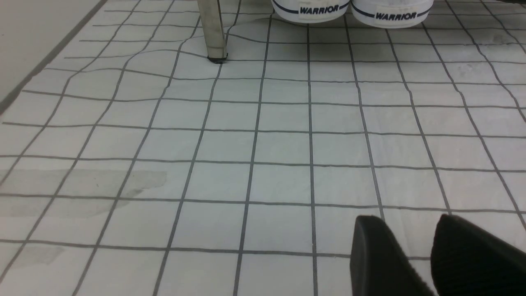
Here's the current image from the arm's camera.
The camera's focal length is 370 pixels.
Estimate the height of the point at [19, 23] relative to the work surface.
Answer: Its height is 0.028 metres.
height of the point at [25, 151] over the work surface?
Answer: Its height is 0.000 metres.
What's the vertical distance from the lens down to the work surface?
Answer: It's 0.213 metres up.
